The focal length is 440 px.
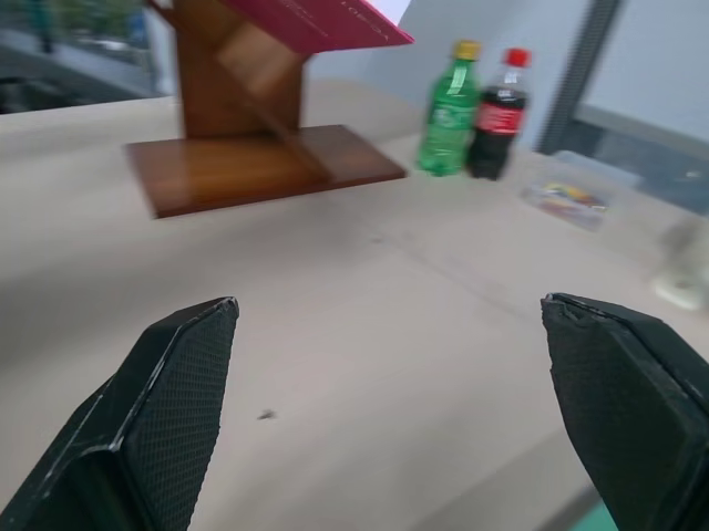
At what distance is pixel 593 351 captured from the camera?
0.08 m

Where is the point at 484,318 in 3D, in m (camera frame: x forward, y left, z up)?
(0.336, -0.107, -0.041)

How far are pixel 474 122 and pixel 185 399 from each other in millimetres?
516

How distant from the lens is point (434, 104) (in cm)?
50.4

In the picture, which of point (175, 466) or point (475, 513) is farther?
point (475, 513)

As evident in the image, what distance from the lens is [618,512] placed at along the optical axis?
7.0 cm

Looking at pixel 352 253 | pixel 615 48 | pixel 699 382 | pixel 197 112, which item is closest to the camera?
pixel 699 382

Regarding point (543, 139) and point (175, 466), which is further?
point (543, 139)

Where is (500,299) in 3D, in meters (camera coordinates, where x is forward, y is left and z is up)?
(0.356, -0.126, -0.028)

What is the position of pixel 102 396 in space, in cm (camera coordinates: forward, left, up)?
(6.3, 3.6, -1.9)

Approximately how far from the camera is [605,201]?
1.679ft

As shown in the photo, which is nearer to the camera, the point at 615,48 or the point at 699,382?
the point at 699,382

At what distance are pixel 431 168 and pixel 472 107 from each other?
8.7 centimetres

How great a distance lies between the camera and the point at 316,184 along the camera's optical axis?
0.47 meters

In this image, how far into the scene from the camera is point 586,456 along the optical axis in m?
0.08

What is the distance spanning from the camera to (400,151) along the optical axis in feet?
1.97

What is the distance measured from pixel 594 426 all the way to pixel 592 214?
0.48 metres

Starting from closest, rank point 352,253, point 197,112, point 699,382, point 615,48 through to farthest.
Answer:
point 699,382 → point 352,253 → point 197,112 → point 615,48

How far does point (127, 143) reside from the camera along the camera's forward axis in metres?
0.53

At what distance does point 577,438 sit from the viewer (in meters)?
0.08

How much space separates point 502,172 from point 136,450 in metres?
0.56

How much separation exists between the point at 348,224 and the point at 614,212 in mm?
324

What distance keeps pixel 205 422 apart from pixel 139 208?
1.249 ft
